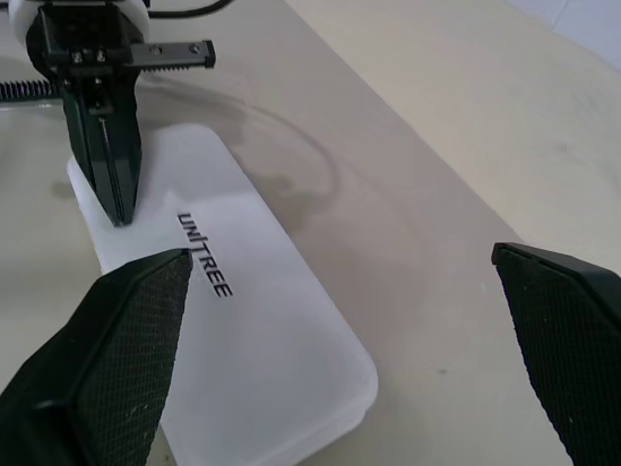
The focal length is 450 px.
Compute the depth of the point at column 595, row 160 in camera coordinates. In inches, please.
15.8 in
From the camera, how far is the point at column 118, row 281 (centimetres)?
7.5 cm
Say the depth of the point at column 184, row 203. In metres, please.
0.237 m
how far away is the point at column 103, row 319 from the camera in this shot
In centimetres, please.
6.6 cm
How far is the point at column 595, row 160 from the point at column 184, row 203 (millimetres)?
371 mm
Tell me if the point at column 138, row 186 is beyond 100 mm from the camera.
yes
